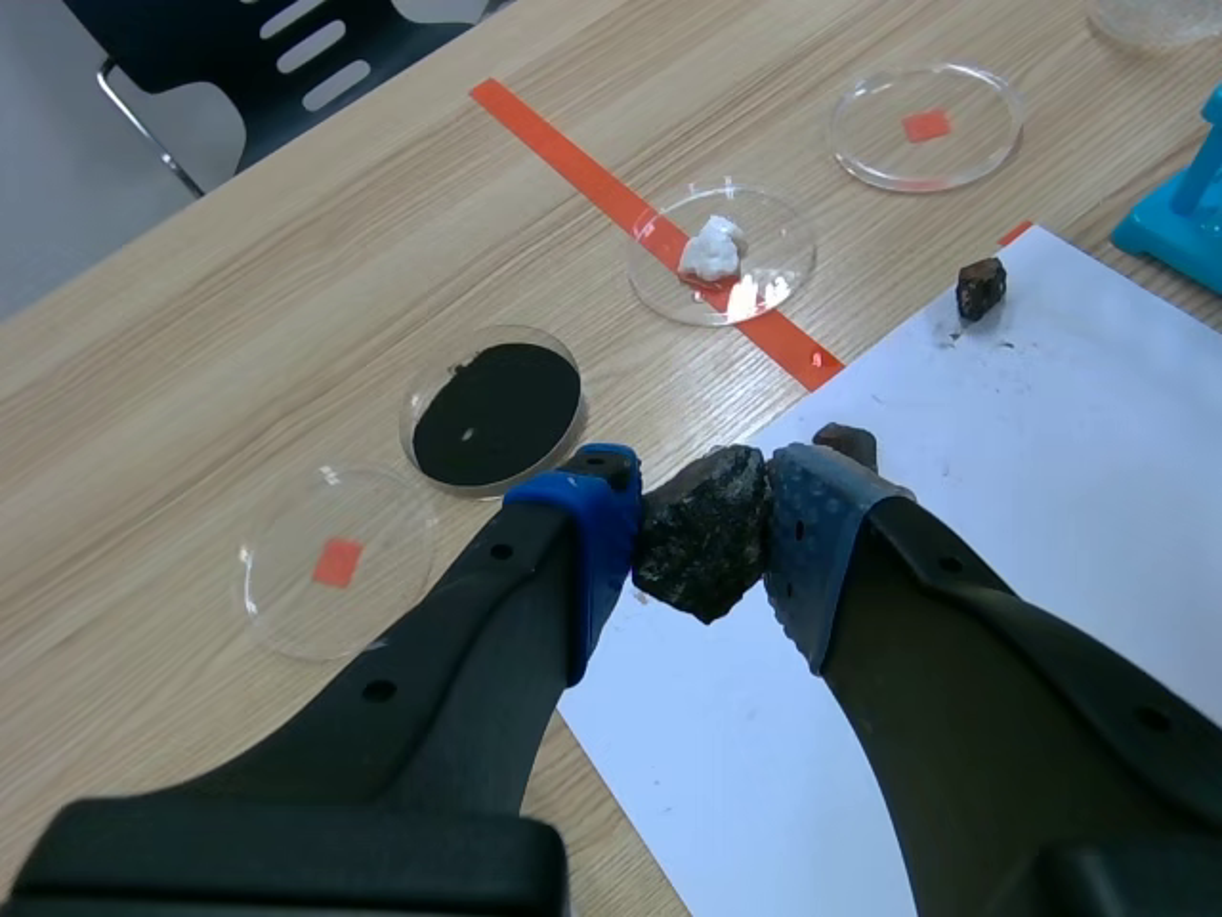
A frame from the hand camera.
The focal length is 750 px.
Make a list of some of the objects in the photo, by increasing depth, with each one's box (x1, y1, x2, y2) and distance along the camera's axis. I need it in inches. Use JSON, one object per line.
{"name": "white paper sheet", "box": [561, 229, 1222, 917], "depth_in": 11.2}
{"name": "clear petri dish", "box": [239, 466, 437, 661], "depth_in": 12.9}
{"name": "clear petri dish", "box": [399, 327, 586, 499], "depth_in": 13.6}
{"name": "white rock", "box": [680, 216, 747, 283], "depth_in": 13.8}
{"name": "clear petri dish", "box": [626, 178, 815, 327], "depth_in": 14.0}
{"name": "clear petri dish", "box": [831, 63, 1023, 193], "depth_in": 14.8}

